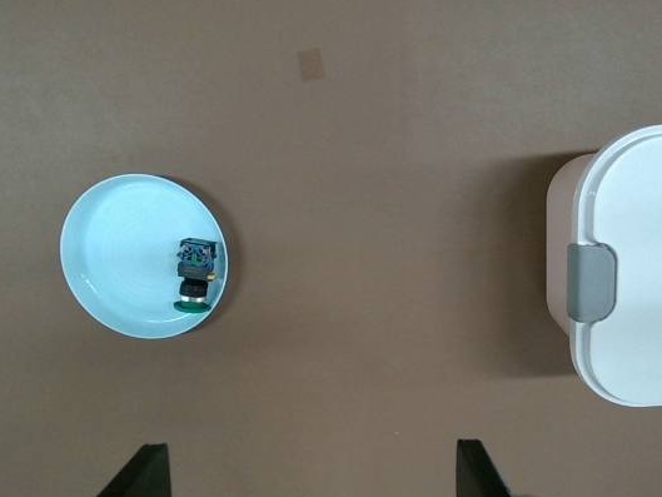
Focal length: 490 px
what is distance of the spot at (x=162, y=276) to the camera 55.4 centimetres
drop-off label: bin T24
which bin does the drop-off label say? The drop-off label says bin T24.
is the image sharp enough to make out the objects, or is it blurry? It's reasonably sharp, and the objects are easy to make out.
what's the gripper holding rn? nothing
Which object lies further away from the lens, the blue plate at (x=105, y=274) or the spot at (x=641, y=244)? the blue plate at (x=105, y=274)
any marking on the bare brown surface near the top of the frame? Yes, there's a small, slightly lighter tan square patch on it.
